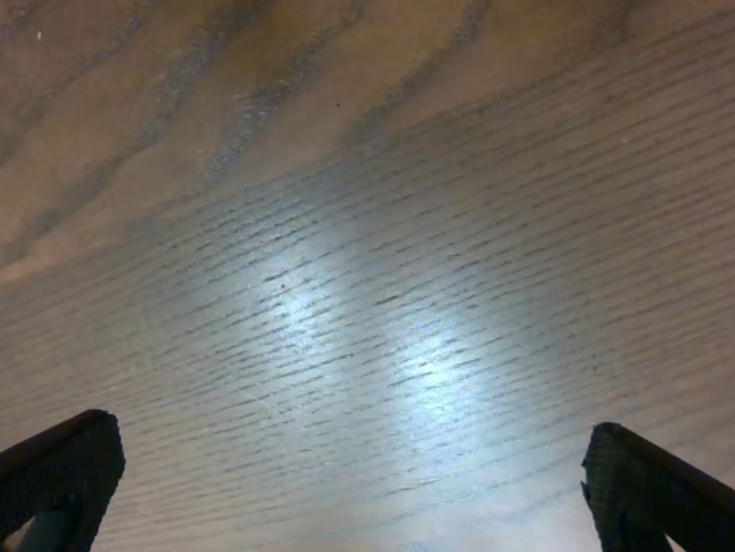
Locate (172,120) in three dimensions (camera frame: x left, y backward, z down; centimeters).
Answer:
(5.8, -14.4, -4.6)

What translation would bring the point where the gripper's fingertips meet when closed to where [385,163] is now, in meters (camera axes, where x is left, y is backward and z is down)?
(-0.009, -0.052, -0.068)

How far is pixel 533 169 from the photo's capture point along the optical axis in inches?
5.71

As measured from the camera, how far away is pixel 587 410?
0.608 feet

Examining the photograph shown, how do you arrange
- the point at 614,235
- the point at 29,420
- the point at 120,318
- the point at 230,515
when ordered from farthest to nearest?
the point at 230,515
the point at 29,420
the point at 120,318
the point at 614,235

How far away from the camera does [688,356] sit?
172mm

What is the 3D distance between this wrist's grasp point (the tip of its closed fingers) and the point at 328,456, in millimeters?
118

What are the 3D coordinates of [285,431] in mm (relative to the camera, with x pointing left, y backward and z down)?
(33, -200, 63)

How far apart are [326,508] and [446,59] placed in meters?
0.19

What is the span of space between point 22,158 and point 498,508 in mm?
223

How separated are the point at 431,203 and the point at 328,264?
1.53 inches

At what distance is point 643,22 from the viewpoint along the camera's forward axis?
0.13 meters

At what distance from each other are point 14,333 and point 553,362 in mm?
202

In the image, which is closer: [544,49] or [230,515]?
[544,49]

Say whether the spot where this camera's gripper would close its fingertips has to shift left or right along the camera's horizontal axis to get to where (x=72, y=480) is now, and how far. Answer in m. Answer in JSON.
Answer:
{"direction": "left", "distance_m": 0.046}

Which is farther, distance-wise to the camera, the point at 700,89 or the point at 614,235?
the point at 614,235

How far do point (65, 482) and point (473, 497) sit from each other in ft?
0.57

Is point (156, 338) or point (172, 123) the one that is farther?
point (156, 338)

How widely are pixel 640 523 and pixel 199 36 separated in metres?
0.15

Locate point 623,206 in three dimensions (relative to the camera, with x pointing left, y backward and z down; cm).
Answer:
(-7.5, -14.8, -2.1)

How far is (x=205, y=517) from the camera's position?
0.23 m

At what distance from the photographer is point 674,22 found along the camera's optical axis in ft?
0.41

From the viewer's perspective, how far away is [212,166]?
0.492 ft

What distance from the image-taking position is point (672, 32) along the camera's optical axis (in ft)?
0.42

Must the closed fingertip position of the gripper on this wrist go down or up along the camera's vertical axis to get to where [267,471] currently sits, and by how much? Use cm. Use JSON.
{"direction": "down", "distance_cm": 5.0}

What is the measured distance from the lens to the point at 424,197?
0.15m

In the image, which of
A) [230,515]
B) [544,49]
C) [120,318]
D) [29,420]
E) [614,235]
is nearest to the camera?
[544,49]
